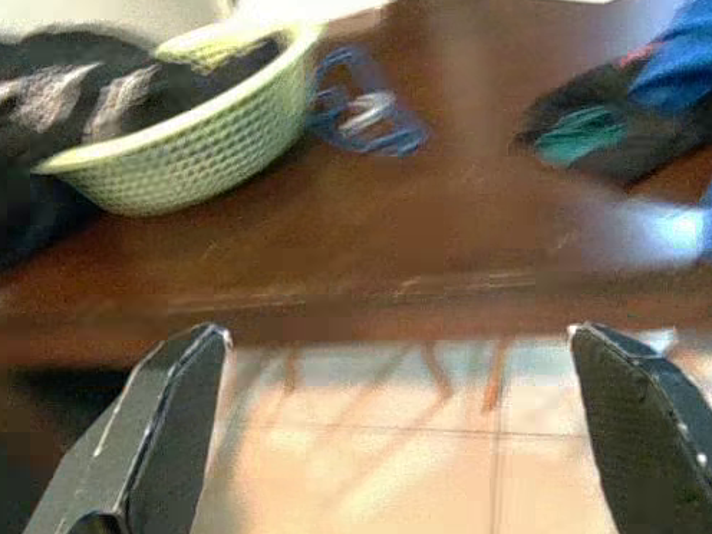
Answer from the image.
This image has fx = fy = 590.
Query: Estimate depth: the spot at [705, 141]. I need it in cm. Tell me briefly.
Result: Around 34.8 cm.
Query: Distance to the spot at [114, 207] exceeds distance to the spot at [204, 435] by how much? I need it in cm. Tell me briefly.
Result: The gap is 41.1 cm.
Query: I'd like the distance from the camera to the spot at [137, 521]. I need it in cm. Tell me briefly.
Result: The depth is 6.8 cm.
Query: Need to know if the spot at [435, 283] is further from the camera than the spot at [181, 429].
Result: Yes.
